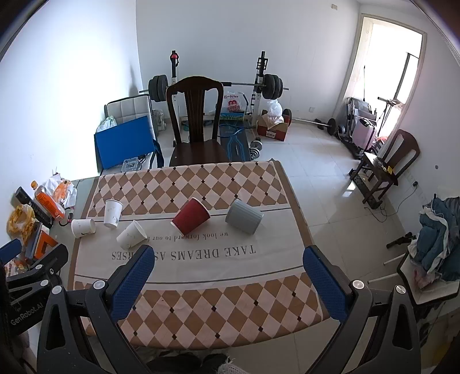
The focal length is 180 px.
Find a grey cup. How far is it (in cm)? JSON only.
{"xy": [243, 217], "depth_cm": 54.1}
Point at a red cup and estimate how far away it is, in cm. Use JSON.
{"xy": [194, 213], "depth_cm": 54.1}
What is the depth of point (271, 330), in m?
0.391
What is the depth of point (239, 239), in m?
0.573
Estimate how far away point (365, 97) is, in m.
2.048
